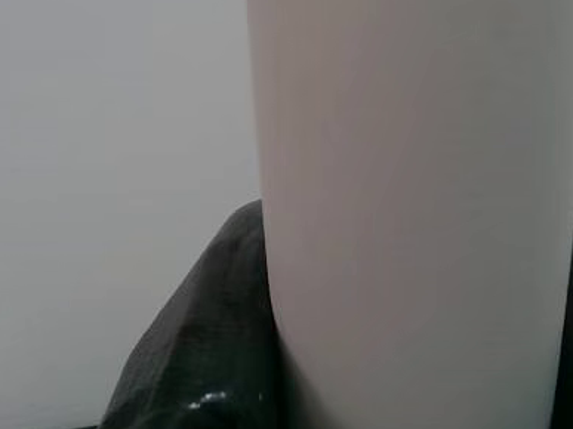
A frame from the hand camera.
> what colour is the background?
it's a plain light grey.
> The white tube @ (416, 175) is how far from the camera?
0.054 m.
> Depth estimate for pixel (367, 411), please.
0.061 m.
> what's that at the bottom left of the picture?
it looks like one of the gripper's fingers, with a dark covering that's shiny near the bottom.
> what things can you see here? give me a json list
["smooth pale rounded object", "dark gripper finger", "plain light grey background"]
